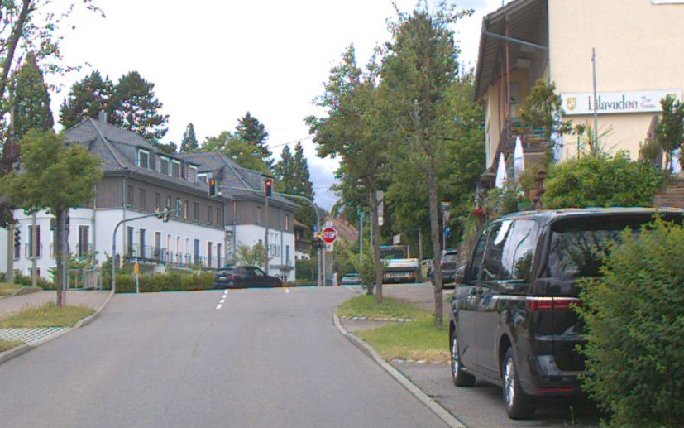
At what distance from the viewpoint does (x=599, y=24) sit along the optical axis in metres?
40.9

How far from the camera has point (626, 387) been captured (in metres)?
9.46

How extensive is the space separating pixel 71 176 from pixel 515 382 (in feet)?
73.6

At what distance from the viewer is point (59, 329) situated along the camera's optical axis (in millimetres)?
29110

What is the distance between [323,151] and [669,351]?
26.9m

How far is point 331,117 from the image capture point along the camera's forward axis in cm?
3490

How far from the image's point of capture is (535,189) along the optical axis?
30788 millimetres

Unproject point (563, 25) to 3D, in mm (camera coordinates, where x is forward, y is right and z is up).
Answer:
(40968, 6706, 5438)

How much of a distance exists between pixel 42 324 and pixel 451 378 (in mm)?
15452

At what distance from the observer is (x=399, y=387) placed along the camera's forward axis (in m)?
15.8

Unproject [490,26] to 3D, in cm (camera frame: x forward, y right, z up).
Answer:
(4196, 460, 553)

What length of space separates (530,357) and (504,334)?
117 cm

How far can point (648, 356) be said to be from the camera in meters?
8.94

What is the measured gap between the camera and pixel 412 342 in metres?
20.4

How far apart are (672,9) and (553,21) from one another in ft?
11.5

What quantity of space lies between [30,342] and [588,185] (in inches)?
432

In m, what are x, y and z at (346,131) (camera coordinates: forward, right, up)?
(33.36, 0.12, 1.97)

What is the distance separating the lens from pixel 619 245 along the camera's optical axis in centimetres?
964
